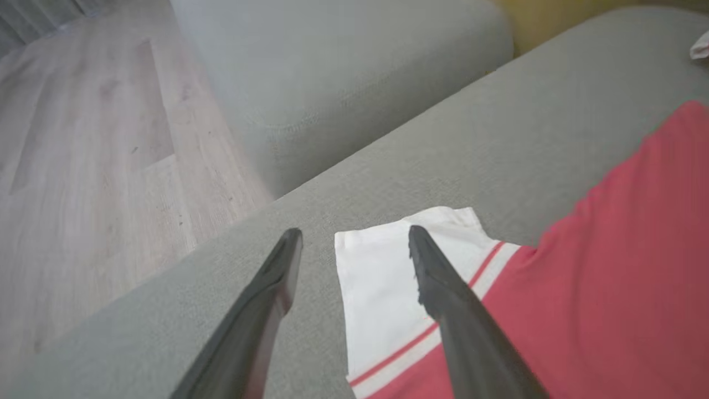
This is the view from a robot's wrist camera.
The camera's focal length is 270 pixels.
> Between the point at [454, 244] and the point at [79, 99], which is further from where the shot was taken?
the point at [79, 99]
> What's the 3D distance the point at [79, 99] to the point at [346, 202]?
186.2cm
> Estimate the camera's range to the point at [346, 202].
27.6cm
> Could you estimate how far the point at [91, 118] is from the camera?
120.1cm
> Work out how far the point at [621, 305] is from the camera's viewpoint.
17.5cm
